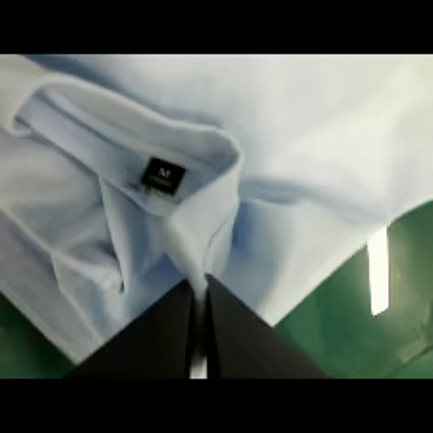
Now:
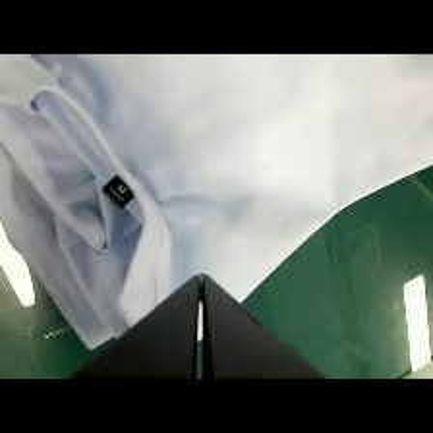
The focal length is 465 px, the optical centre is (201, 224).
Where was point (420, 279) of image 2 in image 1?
out of view
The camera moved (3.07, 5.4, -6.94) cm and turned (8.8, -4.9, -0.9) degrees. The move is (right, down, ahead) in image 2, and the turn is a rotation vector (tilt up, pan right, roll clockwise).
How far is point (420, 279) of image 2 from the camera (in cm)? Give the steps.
Match in image 1: out of view, so can't triangulate
Depth ≈ 45.0 cm
